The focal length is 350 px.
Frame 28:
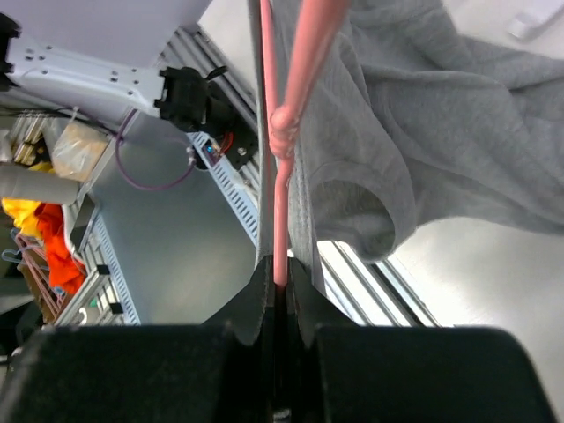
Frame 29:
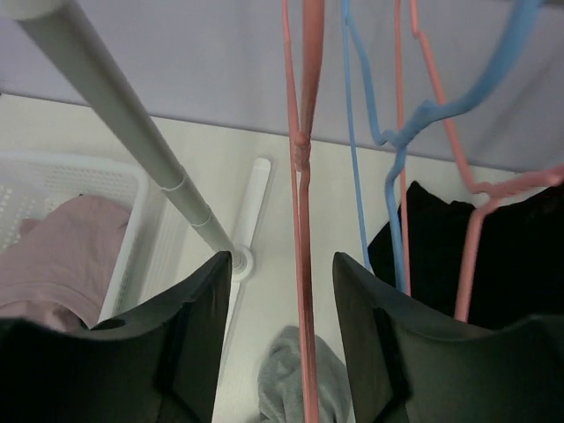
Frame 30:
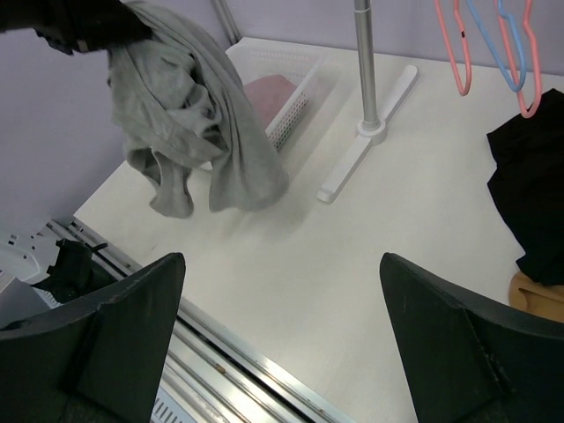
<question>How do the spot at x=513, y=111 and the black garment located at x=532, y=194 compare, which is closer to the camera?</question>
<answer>The black garment located at x=532, y=194</answer>
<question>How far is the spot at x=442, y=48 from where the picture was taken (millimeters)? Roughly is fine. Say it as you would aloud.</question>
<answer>Seven hundred twenty-eight millimetres</answer>
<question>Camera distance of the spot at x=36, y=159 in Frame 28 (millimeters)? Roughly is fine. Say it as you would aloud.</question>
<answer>One thousand one hundred sixty-eight millimetres</answer>
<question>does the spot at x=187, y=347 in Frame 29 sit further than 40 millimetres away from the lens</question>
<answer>Yes</answer>
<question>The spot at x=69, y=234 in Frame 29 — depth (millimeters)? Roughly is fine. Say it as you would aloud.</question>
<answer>Four hundred ninety-nine millimetres</answer>
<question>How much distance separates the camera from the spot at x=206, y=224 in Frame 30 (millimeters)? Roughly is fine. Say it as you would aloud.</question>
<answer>Six hundred eighty-seven millimetres</answer>
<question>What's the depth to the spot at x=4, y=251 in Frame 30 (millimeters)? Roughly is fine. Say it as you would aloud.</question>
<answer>Four hundred eighty-six millimetres</answer>
